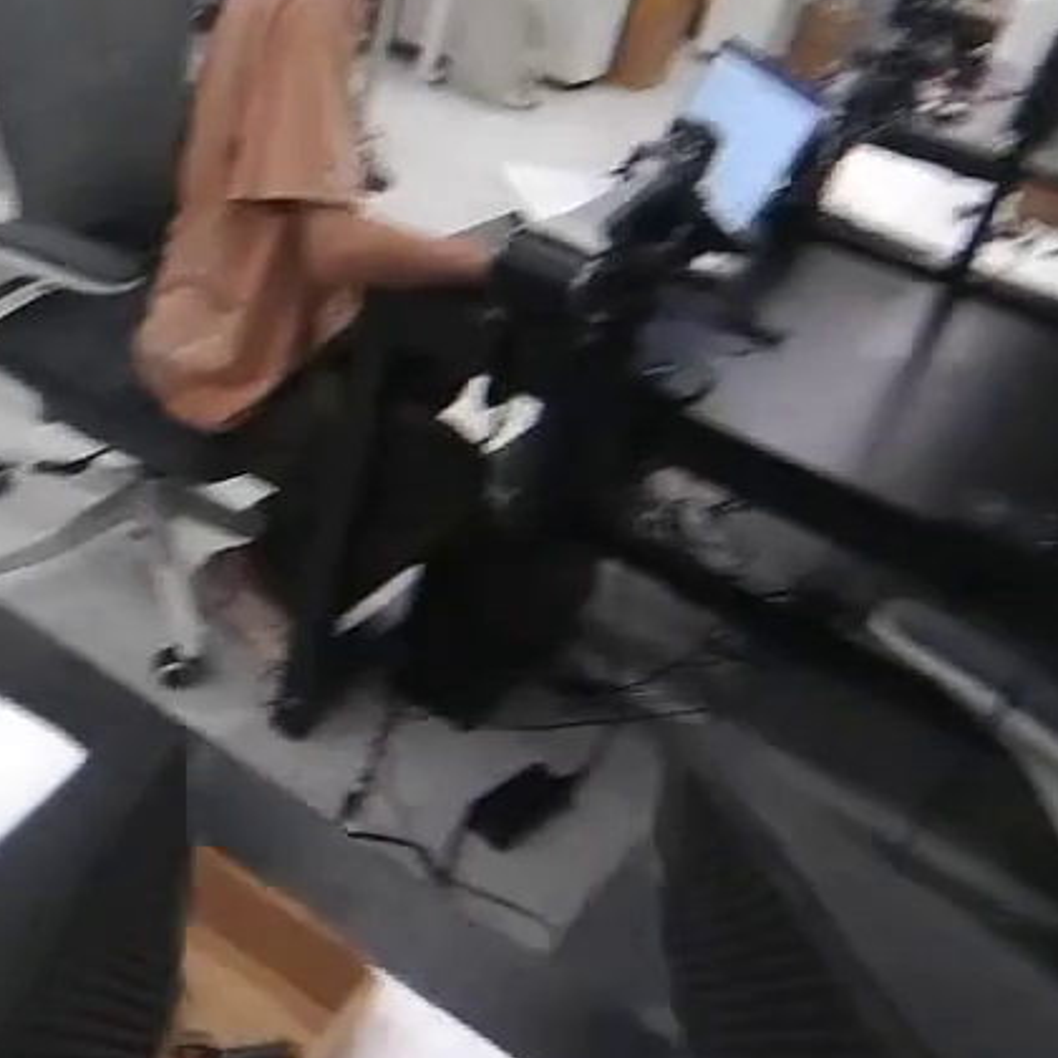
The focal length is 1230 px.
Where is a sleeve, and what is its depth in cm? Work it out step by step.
Location: (295, 152)
Opposite edges: (244, 94), (350, 99)
Size in the image = √((350 - 244)² + (99 - 94)²) = 106 px
Actual size ≈ 12.1 cm
Distance = focal length · actual size / size in the image = 1230 · 12.1 / 106 = 140.4 cm
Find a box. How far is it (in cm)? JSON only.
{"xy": [268, 976], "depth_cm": 62.0}
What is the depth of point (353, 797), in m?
1.725
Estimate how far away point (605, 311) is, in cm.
122.9
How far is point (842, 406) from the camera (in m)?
1.413
